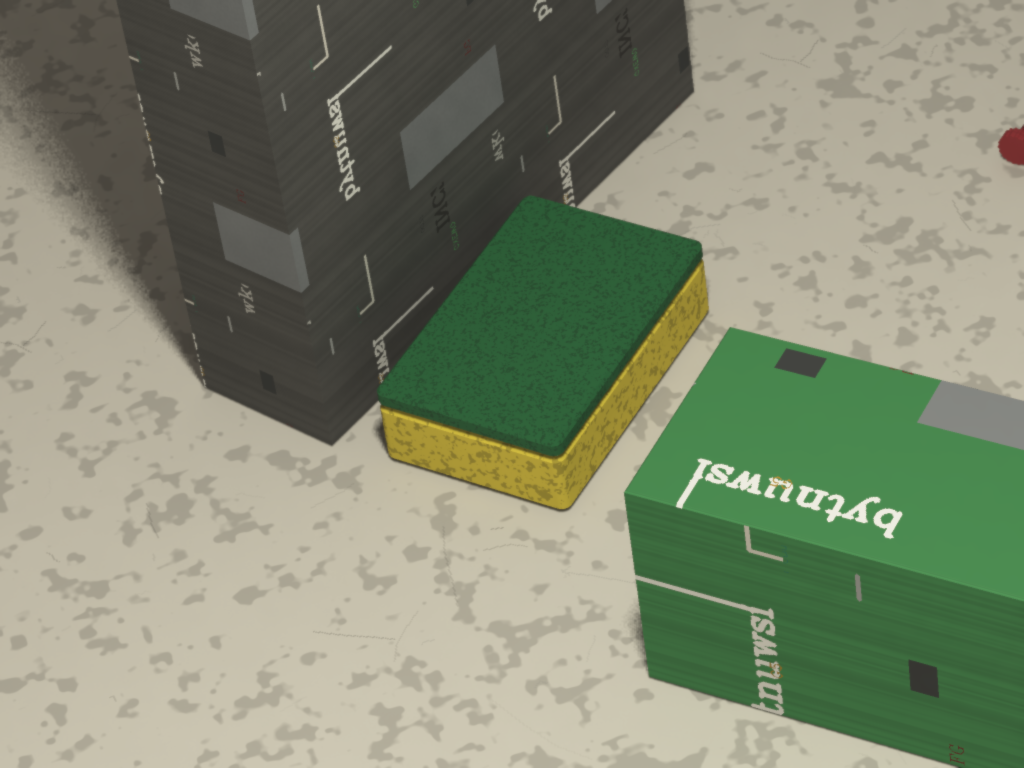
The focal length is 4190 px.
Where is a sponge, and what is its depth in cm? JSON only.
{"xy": [544, 351], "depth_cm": 127.6}
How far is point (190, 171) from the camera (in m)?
1.251
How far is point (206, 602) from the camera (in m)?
1.257
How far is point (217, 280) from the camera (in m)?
1.280
